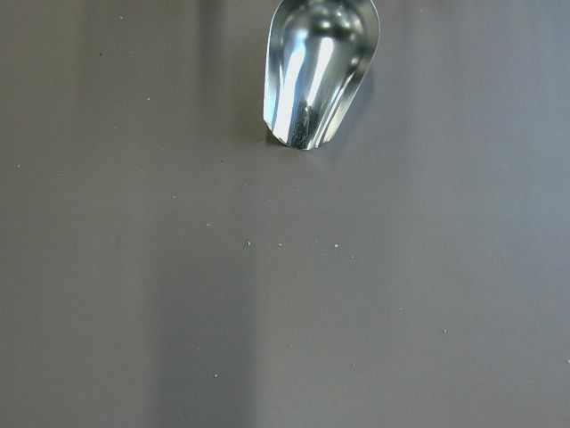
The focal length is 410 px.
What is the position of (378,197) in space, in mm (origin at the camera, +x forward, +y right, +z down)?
(388, 88, -14)

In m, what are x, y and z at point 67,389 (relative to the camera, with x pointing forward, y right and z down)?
(0.368, -0.196, 0.159)

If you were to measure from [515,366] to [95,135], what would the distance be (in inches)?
17.57

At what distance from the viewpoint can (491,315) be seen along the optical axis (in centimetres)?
37.4

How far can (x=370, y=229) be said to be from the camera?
1.261ft

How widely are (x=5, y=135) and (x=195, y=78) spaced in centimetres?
19.5

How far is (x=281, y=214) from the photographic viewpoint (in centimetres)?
38.7

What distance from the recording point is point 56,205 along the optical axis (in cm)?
39.2

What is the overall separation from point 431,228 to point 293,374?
184 mm

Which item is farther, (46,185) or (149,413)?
(46,185)

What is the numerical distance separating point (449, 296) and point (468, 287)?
0.020m

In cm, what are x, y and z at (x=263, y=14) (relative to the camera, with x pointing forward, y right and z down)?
(41.4, -2.2, -19.9)

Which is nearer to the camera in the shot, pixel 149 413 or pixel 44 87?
pixel 149 413

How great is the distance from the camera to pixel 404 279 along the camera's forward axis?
37.8 centimetres

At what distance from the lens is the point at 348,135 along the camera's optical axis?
397 millimetres

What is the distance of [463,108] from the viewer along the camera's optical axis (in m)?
0.401

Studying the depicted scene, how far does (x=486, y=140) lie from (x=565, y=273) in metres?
0.143

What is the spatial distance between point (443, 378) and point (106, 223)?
13.39 inches

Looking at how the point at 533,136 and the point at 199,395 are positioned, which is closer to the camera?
the point at 199,395

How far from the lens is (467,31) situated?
0.411 meters

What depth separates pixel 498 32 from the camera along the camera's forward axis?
16.18 inches
